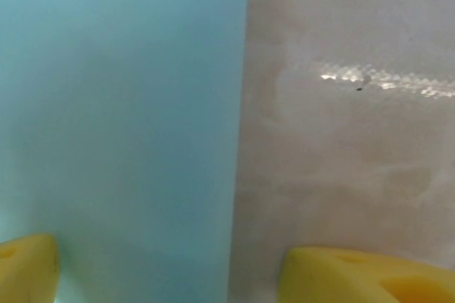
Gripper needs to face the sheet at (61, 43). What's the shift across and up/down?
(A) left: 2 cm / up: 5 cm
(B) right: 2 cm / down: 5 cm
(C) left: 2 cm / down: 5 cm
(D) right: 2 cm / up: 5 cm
(A)
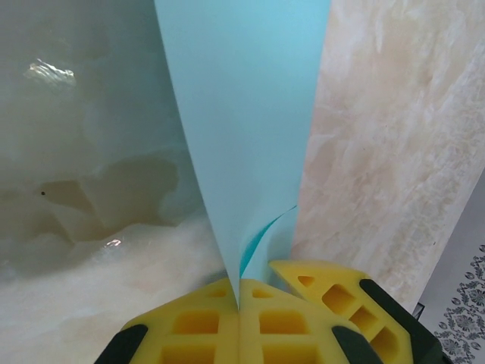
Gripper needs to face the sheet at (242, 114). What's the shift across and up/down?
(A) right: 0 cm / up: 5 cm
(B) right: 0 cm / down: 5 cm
(A)
